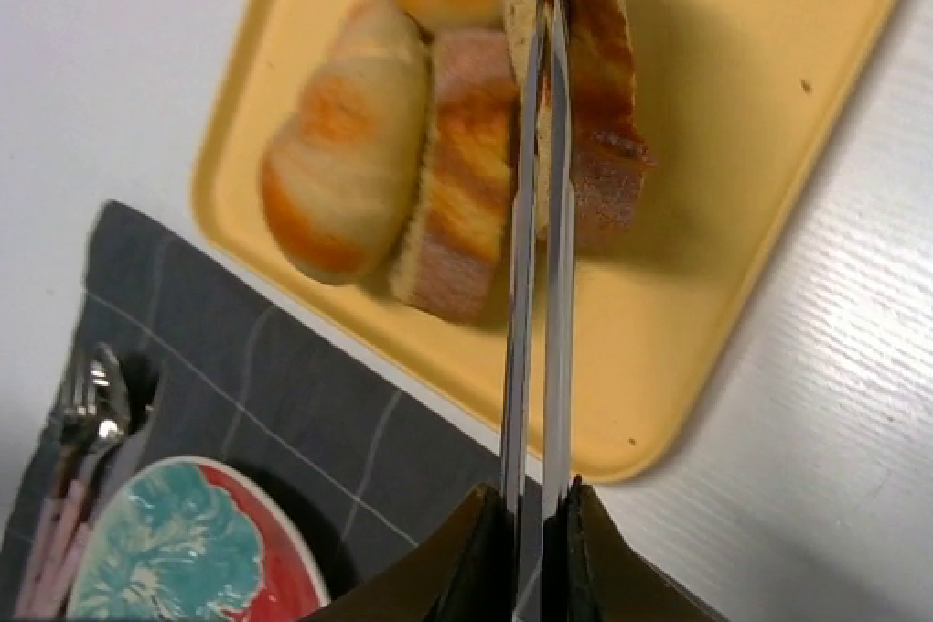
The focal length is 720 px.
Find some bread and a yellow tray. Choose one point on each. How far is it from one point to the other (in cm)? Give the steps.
Bread: pixel (339, 167), depth ≈ 25.2 cm
Yellow tray: pixel (750, 53), depth ≈ 24.3 cm
Difference in the image plane ≈ 14.8 cm
Depth difference = 25.2 - 24.3 = 0.9 cm
Straight-line distance = √(difference in the image plane² + depth difference²) = √(14.8² + 0.9²) = 14.8 cm
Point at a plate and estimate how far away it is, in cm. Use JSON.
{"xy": [189, 546], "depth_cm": 37.8}
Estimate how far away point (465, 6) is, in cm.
26.0
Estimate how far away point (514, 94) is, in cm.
23.6
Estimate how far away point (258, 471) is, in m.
0.365
